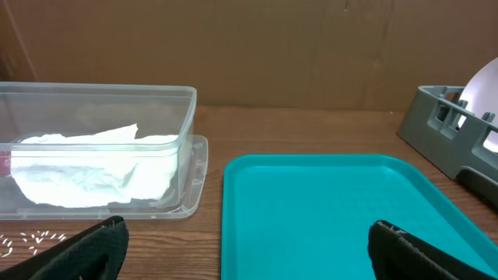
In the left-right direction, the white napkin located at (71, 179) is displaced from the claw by 21.5 centimetres to the left.
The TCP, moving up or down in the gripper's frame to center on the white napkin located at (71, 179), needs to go 10.3 centimetres down.
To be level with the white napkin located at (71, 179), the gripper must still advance 18.0 centimetres.
